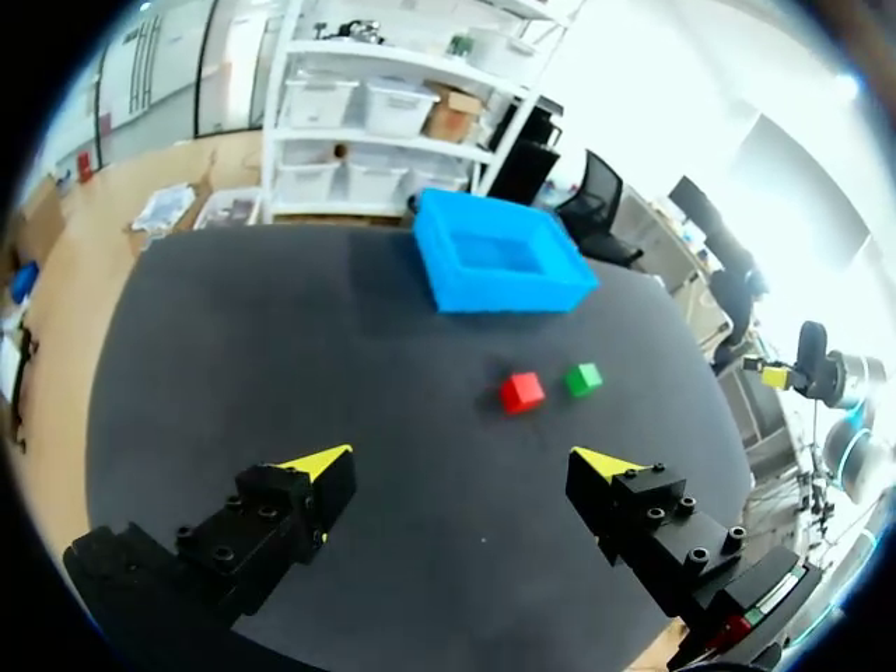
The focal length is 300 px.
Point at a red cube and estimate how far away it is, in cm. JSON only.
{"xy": [521, 392], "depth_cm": 28.1}
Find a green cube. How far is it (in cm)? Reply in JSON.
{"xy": [583, 378], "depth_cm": 33.0}
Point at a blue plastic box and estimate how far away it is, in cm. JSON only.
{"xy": [496, 255], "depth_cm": 44.4}
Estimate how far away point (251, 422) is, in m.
0.189
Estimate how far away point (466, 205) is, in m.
0.396
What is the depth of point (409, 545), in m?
0.189
